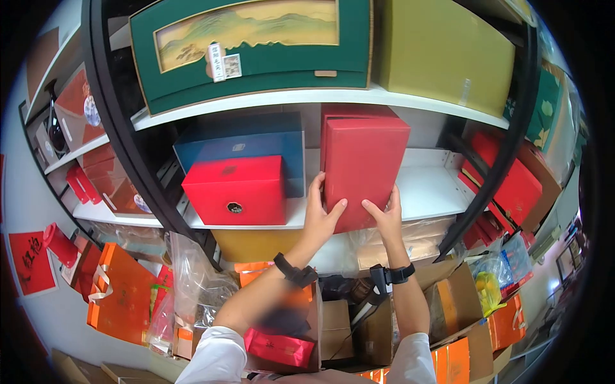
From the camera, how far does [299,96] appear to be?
0.296 m

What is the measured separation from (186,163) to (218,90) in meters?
0.285

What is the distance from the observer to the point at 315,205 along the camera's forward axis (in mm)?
368

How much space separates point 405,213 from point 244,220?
50.1 cm

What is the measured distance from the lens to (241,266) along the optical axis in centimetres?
45.1

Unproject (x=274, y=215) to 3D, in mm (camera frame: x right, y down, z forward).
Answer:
(-49, 62, 485)

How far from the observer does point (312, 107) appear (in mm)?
499

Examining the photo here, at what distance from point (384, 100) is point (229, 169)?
35.7 centimetres

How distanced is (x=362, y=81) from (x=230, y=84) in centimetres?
22.6

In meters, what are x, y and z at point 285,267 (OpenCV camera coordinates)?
(-0.016, 0.143, 0.344)

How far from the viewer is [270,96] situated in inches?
11.81

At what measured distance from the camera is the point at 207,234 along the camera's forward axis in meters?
0.717

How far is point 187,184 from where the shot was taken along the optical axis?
41.9 cm

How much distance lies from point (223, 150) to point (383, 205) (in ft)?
1.427

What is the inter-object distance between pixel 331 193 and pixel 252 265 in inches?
10.32

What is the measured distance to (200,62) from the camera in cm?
24.5

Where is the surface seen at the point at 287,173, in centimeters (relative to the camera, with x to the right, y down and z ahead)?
(-1.9, -4.4, 51.8)

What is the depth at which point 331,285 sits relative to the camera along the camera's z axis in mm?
1459
